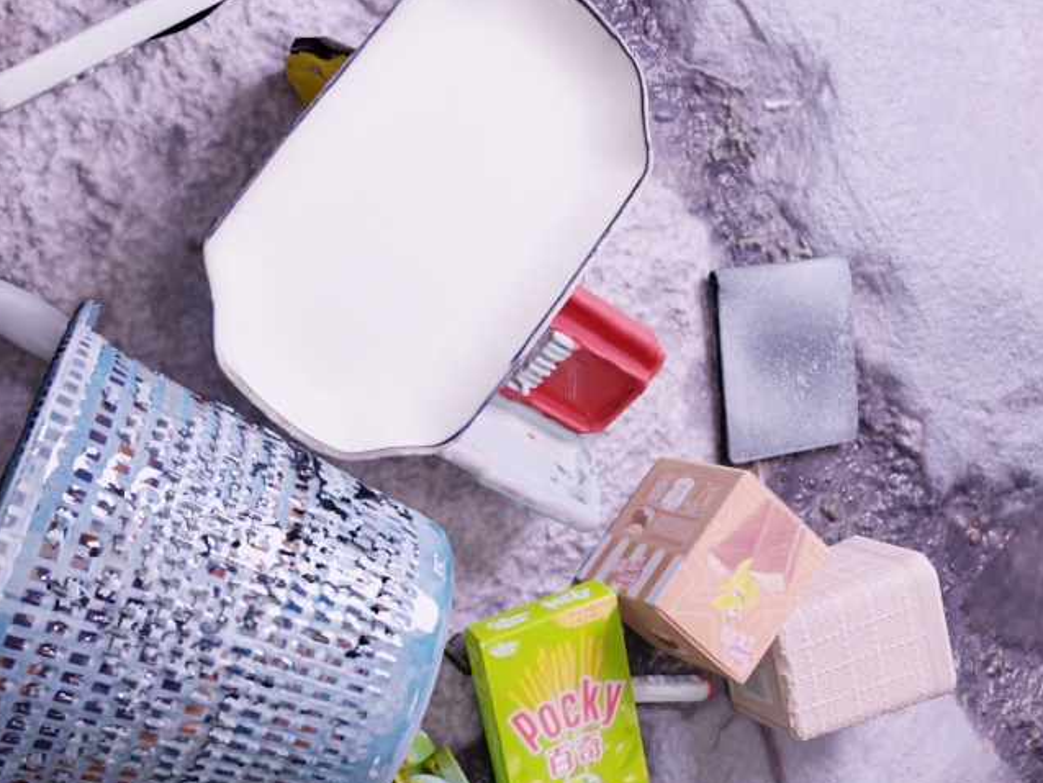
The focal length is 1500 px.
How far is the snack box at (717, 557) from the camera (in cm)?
86.7
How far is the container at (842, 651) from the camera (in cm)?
91.1
